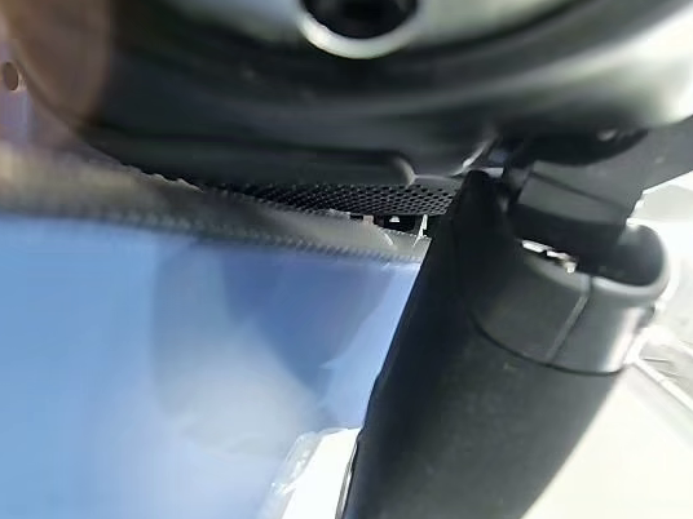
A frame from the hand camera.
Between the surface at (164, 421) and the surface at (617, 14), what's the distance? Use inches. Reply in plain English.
The 3D distance between the surface at (164, 421) and the surface at (617, 14) comes to 5 inches.

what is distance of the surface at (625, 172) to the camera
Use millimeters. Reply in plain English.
From the viewpoint of this photo, the surface at (625, 172) is 51 millimeters away.

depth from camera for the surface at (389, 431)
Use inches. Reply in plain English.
In this image, the depth of the surface at (389, 431) is roughly 3 inches.

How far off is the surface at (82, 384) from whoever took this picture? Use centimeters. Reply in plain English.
Seen from the camera, the surface at (82, 384) lies at a depth of 10 centimeters.

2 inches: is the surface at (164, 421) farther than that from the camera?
yes

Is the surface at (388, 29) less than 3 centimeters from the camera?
no

